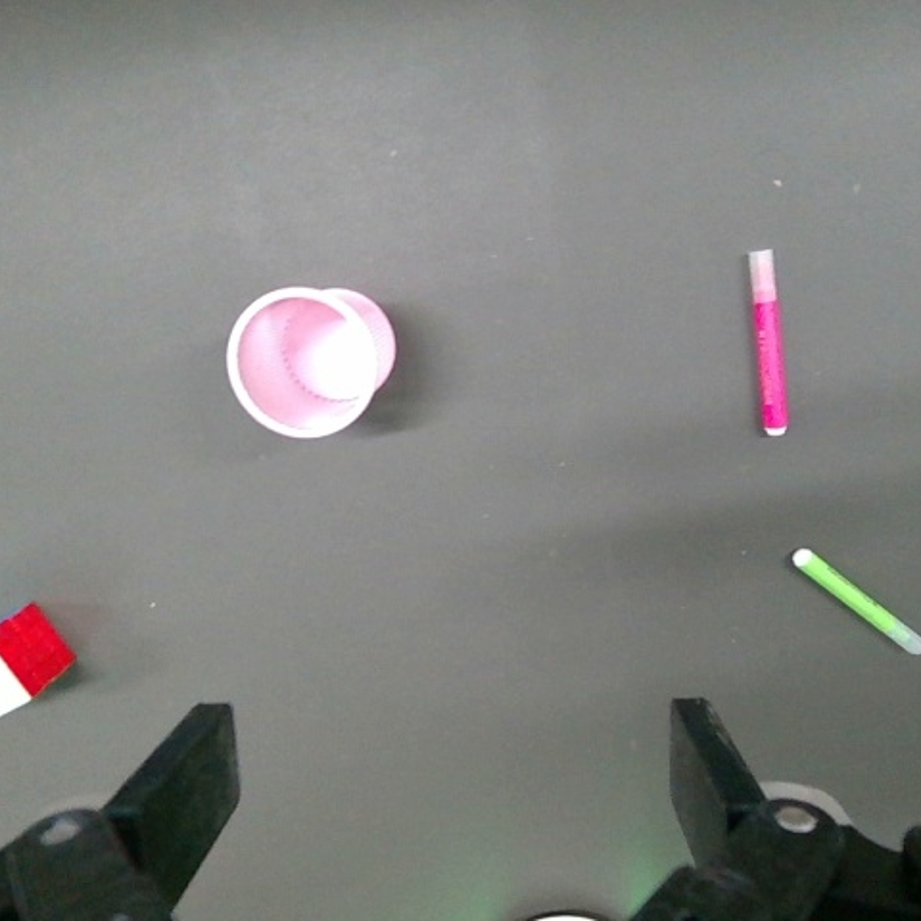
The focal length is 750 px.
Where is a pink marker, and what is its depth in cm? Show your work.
Location: (768, 325)
Endpoints: (761, 252), (777, 434)
Apparent span = √((777 - 761)² + (434 - 252)²) = 183 px
Actual span ≈ 13.0 cm
Distance = focal length · actual span / apparent span = 750 · 13.0 / 183 = 53.3 cm
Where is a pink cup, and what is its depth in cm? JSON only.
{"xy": [311, 354], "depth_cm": 53.6}
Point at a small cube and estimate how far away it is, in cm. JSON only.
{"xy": [0, 666], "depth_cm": 54.5}
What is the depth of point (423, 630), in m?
0.599
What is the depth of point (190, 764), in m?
0.130
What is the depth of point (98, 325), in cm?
53.9
